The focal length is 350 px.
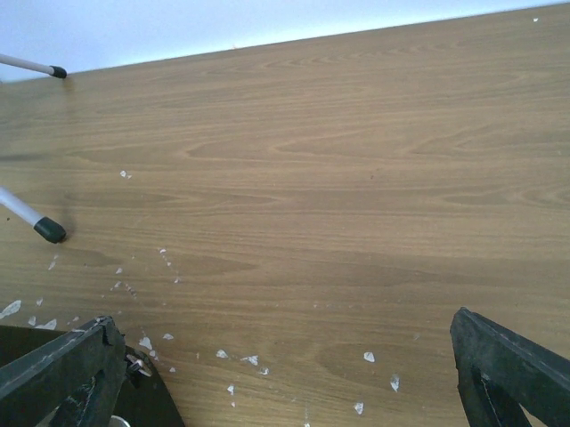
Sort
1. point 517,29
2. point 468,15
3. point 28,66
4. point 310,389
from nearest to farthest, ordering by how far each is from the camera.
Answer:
point 310,389
point 517,29
point 468,15
point 28,66

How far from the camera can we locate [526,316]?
22.1 cm

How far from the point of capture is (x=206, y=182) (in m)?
0.369

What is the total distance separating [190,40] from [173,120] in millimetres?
200

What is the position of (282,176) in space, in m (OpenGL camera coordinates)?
(-0.004, 0.038, -0.347)

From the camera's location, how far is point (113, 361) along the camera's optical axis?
0.293ft

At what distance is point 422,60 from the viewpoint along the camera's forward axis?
1.336ft

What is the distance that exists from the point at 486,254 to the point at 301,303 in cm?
14.0

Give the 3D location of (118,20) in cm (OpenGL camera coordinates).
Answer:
(-27.5, 31.7, -56.3)

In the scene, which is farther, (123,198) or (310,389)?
(123,198)

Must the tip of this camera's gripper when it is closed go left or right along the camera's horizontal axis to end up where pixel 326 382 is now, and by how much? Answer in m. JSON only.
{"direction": "right", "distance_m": 0.026}

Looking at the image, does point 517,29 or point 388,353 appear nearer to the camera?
point 388,353

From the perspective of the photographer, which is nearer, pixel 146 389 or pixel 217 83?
pixel 146 389

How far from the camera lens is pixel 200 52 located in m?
0.587

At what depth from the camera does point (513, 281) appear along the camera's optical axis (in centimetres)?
23.5

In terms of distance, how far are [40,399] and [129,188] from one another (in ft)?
1.186

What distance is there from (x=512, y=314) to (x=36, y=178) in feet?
1.768

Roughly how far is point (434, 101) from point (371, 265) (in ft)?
0.663

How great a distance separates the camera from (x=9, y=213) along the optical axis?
419mm

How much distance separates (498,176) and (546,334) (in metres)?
0.131

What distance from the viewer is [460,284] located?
0.798 ft

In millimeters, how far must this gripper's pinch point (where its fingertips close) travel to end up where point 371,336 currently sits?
160

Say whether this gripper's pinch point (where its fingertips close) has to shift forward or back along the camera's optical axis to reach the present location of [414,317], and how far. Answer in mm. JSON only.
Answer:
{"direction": "forward", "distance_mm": 142}

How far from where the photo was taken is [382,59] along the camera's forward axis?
426mm

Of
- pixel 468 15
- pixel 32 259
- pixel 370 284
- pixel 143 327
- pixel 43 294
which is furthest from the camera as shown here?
pixel 468 15

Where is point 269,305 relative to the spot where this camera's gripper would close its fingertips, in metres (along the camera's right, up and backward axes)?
(-0.014, -0.037, -0.173)

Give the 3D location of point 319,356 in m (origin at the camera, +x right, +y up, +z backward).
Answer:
(0.022, -0.097, -0.237)
